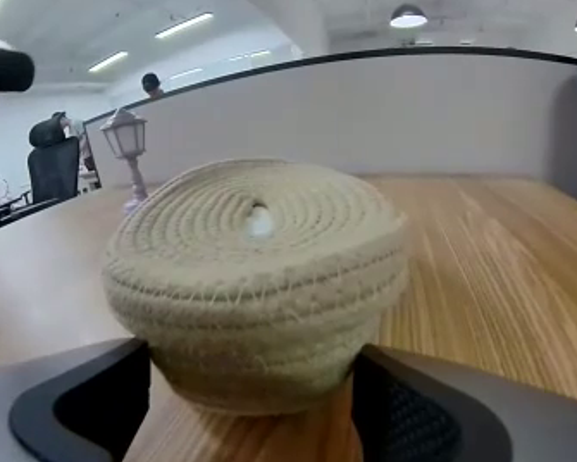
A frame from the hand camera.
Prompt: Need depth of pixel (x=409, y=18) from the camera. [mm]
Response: 2896 mm

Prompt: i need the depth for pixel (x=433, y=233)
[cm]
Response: 27 cm

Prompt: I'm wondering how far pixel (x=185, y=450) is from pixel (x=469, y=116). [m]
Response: 0.64 m

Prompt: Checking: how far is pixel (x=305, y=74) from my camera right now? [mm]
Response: 508 mm

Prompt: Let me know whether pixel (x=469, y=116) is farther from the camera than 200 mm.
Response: yes

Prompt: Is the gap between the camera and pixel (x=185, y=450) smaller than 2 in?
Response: no

